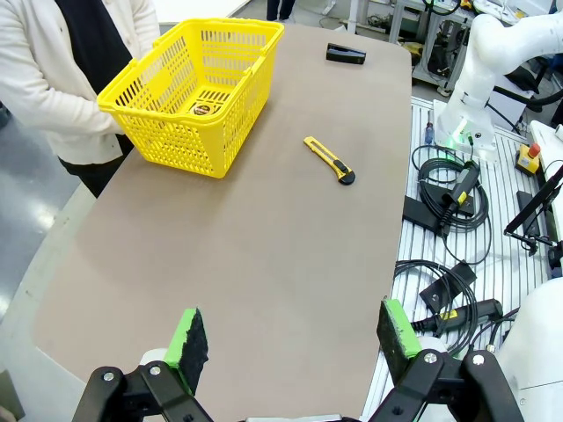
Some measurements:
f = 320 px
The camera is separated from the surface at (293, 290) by 50.0cm.
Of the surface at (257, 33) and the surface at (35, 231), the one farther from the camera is the surface at (35, 231).
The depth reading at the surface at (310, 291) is 49.9cm.
